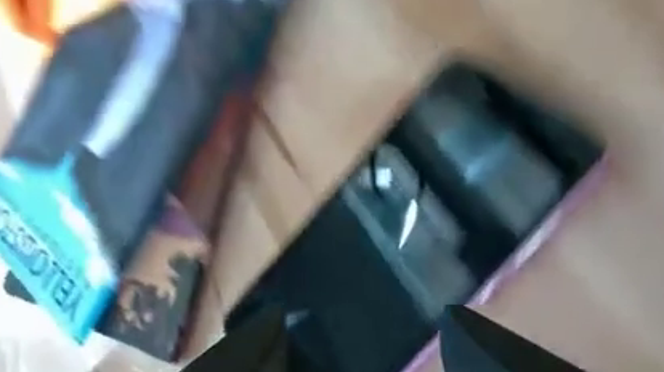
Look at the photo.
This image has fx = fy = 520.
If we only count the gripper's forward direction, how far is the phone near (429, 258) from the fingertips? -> I'd say 7.9 cm.
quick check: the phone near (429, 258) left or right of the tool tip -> Right, judging by the image.
